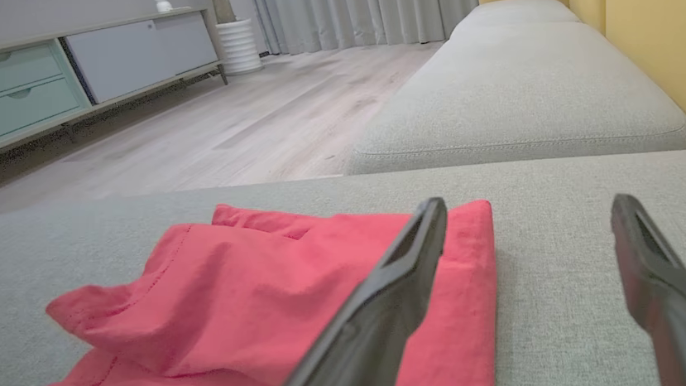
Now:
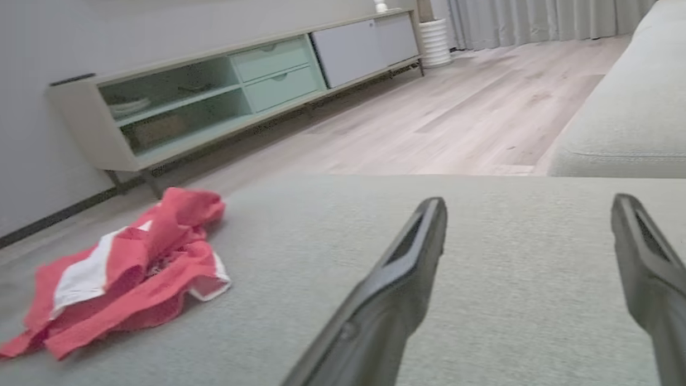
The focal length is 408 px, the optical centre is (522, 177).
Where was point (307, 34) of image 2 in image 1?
[57, 39]
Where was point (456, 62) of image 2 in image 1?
[268, 68]
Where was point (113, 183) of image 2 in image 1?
out of view
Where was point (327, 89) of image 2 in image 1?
[92, 105]
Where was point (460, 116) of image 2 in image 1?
[272, 127]
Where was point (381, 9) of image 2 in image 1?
[164, 8]
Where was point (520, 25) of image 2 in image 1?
[342, 27]
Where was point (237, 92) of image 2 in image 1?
out of view
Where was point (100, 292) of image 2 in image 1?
out of view
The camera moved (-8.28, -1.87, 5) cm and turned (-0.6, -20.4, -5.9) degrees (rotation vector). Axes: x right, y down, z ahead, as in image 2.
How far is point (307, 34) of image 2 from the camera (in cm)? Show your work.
In image 1: (57, 39)
Lens distortion: too large to triangulate
Depth by eye ≈ 216.4 cm
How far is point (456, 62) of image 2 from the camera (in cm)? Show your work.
In image 1: (268, 68)
Lens distortion: small
Corrected for the turn = (268, 68) rotated by (0.6, 20.4, 5.9) degrees = (449, 62)
Shift in x = 449 − 456 = -7 px, too small to triangulate
Depth by eye ≈ 347.6 cm
